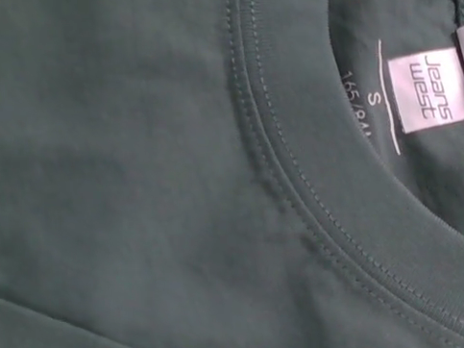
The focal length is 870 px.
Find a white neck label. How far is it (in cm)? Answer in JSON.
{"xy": [433, 89], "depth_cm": 23.3}
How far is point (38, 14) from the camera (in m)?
0.23
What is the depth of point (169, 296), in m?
0.22
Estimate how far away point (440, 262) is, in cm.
22.5
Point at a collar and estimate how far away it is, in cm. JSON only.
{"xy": [369, 252], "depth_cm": 22.5}
